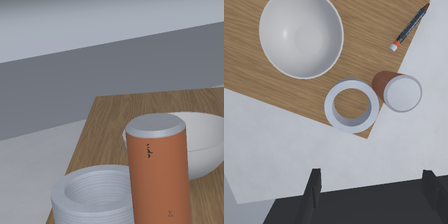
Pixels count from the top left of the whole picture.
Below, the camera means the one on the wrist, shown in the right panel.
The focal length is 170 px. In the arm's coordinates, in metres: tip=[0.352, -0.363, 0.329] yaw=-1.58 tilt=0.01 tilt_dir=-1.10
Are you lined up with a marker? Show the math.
Marker: pixel (409, 27)
Going straight down, the gripper lands at: (355, 101)
Offset right in the picture ≈ 0.099 m
Offset up in the picture ≈ 0.142 m
Picture right, in the arm's axes = (cos(yaw), sin(yaw)) = (cos(-1.58), sin(-1.58)) = (-0.009, -1.000)
Picture up, in the arm's axes = (-sin(yaw), cos(yaw)) = (1.000, -0.009)
Move = offset right × picture right + offset up × picture up = 0.099 × (-0.009, -1.000) + 0.142 × (1.000, -0.009) = (0.141, -0.100) m
Target = tip + move = (0.352, -0.363) + (0.141, -0.100) = (0.493, -0.463) m
Length of the move = √(0.141² + (-0.100)²) = 0.173 m
Lined up (within 0.02 m)? 0.173 ≥ 0.02, so no
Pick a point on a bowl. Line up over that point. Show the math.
Bowl: pixel (301, 36)
Going straight down, the gripper lands at: (355, 101)
Offset right in the picture ≈ -0.108 m
Offset up in the picture ≈ 0.131 m
Picture right, in the arm's axes = (cos(yaw), sin(yaw)) = (cos(-1.58), sin(-1.58)) = (-0.009, -1.000)
Picture up, in the arm's axes = (-sin(yaw), cos(yaw)) = (1.000, -0.009)
Move = offset right × picture right + offset up × picture up = -0.108 × (-0.009, -1.000) + 0.131 × (1.000, -0.009) = (0.132, 0.107) m
Target = tip + move = (0.352, -0.363) + (0.132, 0.107) = (0.484, -0.256) m
Length of the move = √(0.132² + 0.107²) = 0.170 m
Lined up to begin with (within 0.02 m)? 0.170 ≥ 0.02, so no
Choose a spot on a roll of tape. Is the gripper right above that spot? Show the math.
Roll of tape: pixel (355, 122)
Going straight down, the gripper lands at: (355, 101)
Offset right in the picture ≈ -0.003 m
Offset up in the picture ≈ -0.040 m
Picture right, in the arm's axes = (cos(yaw), sin(yaw)) = (cos(-1.58), sin(-1.58)) = (-0.009, -1.000)
Picture up, in the arm's axes = (-sin(yaw), cos(yaw)) = (1.000, -0.009)
Move = offset right × picture right + offset up × picture up = -0.003 × (-0.009, -1.000) + (-0.040) × (1.000, -0.009) = (-0.040, 0.003) m
Target = tip + move = (0.352, -0.363) + (-0.040, 0.003) = (0.312, -0.360) m
Length of the move = √((-0.040)² + 0.003²) = 0.040 m
Lined up (within 0.02 m)? 0.040 ≥ 0.02, so no
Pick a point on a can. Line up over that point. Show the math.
Can: pixel (398, 90)
Going straight down, the gripper lands at: (355, 101)
Offset right in the picture ≈ 0.051 m
Offset up in the picture ≈ 0.043 m
Picture right, in the arm's axes = (cos(yaw), sin(yaw)) = (cos(-1.58), sin(-1.58)) = (-0.009, -1.000)
Picture up, in the arm's axes = (-sin(yaw), cos(yaw)) = (1.000, -0.009)
Move = offset right × picture right + offset up × picture up = 0.051 × (-0.009, -1.000) + 0.043 × (1.000, -0.009) = (0.043, -0.051) m
Target = tip + move = (0.352, -0.363) + (0.043, -0.051) = (0.395, -0.414) m
Length of the move = √(0.043² + (-0.051)²) = 0.067 m
Lined up to begin with (within 0.02 m)? 0.067 ≥ 0.02, so no
